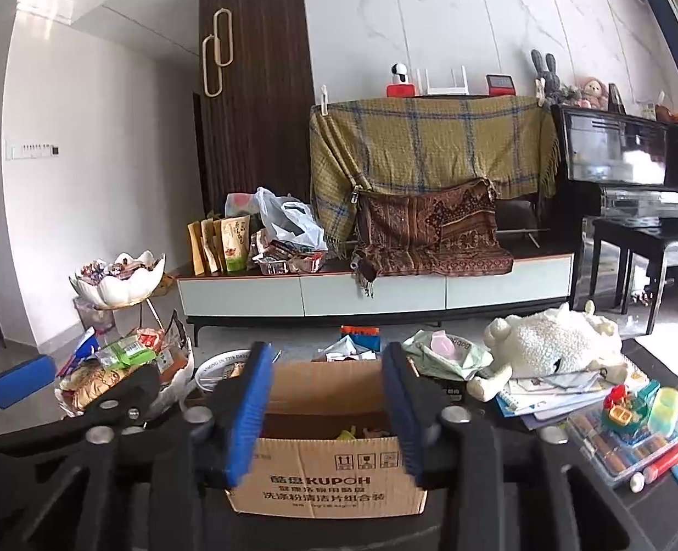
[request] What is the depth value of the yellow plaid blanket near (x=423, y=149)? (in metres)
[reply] Depth: 1.483 m.
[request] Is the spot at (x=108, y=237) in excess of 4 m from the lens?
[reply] no
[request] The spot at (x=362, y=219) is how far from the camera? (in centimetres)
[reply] I'd estimate 159.3 cm.
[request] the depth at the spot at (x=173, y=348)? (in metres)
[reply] 0.523 m from the camera.
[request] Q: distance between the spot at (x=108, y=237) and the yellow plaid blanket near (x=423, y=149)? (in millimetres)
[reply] Close to 2430 mm.
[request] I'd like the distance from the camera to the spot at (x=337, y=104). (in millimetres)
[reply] About 1476 mm.
